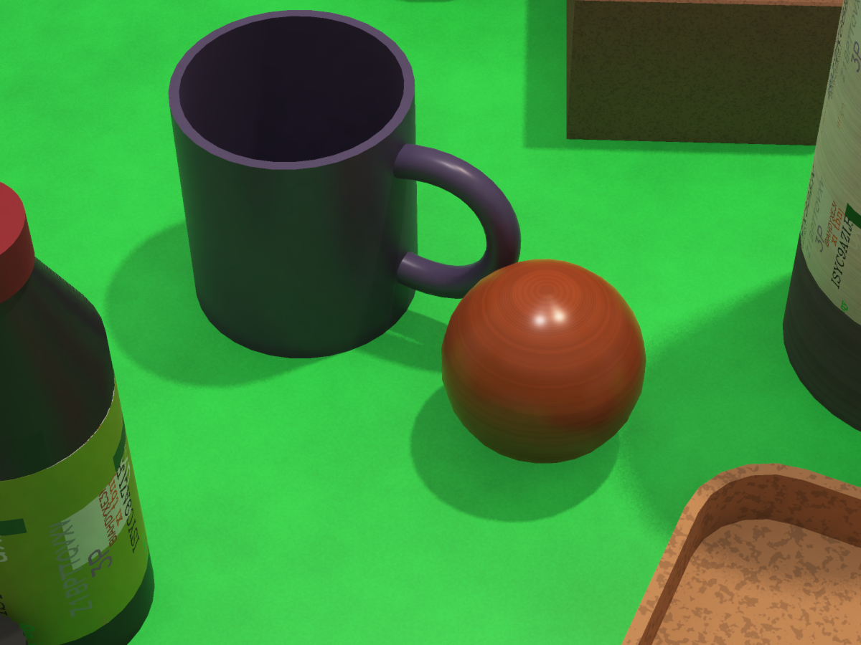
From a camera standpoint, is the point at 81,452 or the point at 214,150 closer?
the point at 81,452

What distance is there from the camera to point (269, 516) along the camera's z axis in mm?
526

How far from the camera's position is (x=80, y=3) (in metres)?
0.683

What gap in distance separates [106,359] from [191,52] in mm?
136

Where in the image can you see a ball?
(543, 361)

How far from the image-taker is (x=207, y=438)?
0.545 m

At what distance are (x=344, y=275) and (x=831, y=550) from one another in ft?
0.512

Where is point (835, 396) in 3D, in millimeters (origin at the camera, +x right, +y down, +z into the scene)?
(116, 21, 544)

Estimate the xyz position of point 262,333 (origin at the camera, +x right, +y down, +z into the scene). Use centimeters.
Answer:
(-5.0, 0.3, 56.1)

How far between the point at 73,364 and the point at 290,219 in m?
0.112

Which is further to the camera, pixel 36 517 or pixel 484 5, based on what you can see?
pixel 484 5

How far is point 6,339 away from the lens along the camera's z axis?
414 mm

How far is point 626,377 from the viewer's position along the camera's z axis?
0.508 metres

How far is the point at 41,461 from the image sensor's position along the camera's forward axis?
16.93 inches

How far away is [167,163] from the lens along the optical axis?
0.625 m

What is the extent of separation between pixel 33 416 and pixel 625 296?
22.1 centimetres

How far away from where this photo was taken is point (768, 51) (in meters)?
0.599
